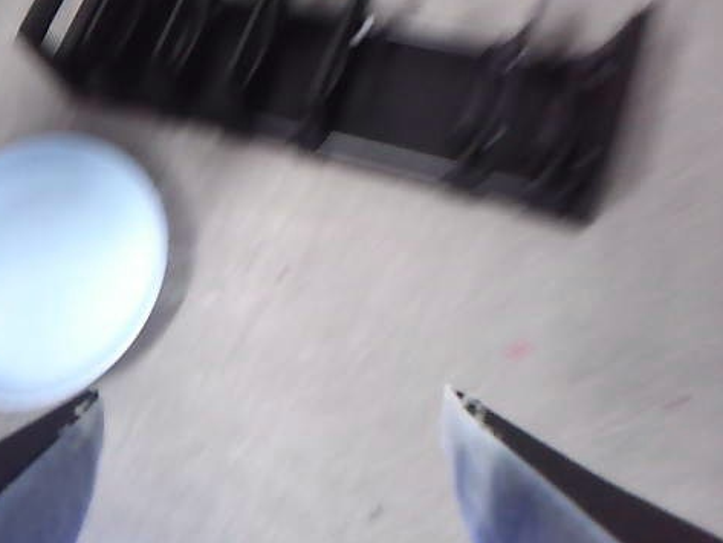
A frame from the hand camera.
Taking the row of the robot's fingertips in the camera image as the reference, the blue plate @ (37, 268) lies above it.
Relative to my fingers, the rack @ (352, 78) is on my right.
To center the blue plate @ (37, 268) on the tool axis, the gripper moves 7.2 in left and 4.3 in down.
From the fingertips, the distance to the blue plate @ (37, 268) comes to 17.0 in.
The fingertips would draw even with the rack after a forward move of 16.2 in.
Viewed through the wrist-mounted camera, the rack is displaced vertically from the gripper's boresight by 0.9 in up.
